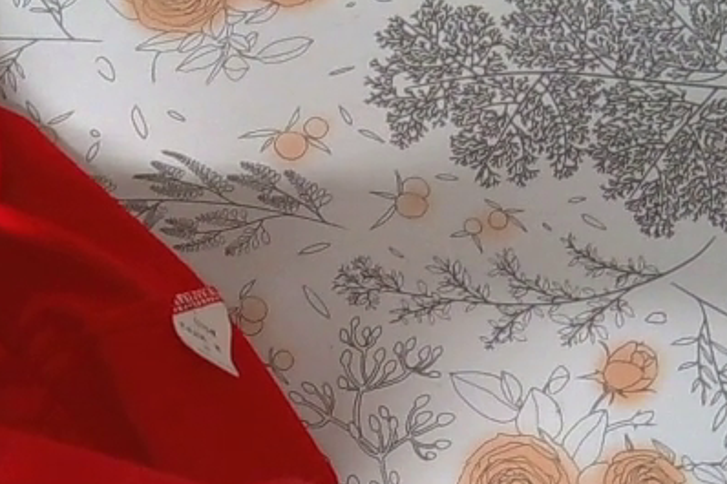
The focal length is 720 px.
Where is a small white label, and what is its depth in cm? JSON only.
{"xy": [205, 324], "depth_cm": 21.8}
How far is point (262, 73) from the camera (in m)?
0.258
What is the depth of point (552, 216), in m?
0.248
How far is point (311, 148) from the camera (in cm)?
25.4
